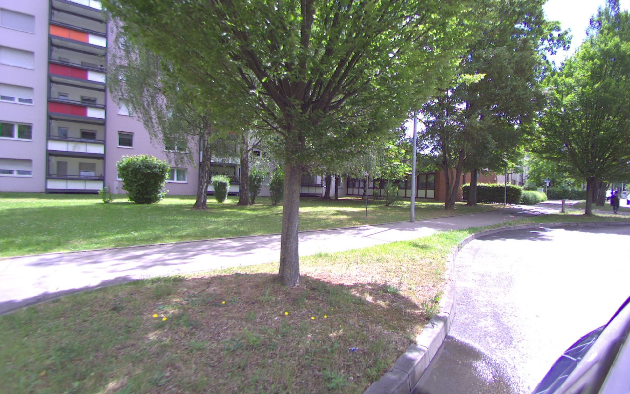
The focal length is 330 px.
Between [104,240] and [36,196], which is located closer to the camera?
[104,240]

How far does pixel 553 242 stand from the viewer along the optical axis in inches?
384

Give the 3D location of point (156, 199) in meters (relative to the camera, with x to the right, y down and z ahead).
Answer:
(-9.64, 0.35, 20.28)

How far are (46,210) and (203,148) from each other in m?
6.86

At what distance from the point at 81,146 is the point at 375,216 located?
23790mm

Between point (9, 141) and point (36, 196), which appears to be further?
point (9, 141)

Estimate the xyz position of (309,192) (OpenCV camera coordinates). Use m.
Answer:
(-0.13, -0.06, 36.43)

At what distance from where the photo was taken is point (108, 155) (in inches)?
1095

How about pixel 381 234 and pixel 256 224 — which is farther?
pixel 256 224

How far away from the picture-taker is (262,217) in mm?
13024

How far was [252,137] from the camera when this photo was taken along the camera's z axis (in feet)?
16.2

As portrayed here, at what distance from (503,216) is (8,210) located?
22424mm

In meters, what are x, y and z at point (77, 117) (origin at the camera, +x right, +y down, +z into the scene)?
(-18.08, -5.67, 25.28)

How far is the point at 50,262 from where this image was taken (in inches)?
232

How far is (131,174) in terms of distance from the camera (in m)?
18.9

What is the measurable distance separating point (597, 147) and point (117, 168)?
2595 centimetres

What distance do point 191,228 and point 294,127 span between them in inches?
290

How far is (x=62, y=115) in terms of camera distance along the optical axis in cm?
2470

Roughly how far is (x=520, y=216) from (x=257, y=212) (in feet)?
43.9

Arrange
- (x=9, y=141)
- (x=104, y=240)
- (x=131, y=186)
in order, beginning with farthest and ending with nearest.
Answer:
(x=9, y=141) → (x=131, y=186) → (x=104, y=240)

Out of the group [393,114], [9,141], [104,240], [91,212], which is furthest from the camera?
[9,141]

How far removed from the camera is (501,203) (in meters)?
27.2

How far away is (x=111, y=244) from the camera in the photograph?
737cm
